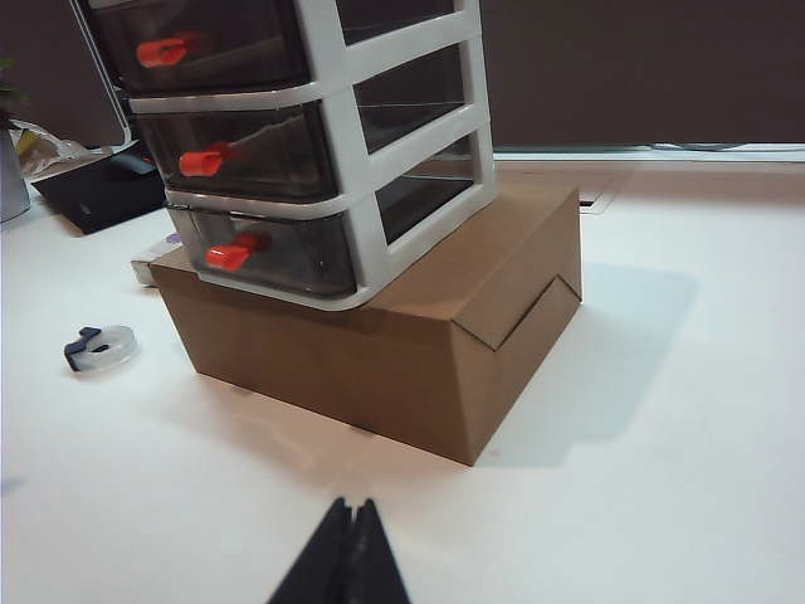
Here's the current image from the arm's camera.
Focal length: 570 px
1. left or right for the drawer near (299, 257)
left
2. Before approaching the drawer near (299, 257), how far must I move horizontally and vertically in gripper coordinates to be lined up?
5.0 cm to the left, 4.8 cm down
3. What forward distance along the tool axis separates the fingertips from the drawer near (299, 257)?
approximately 19.0 cm
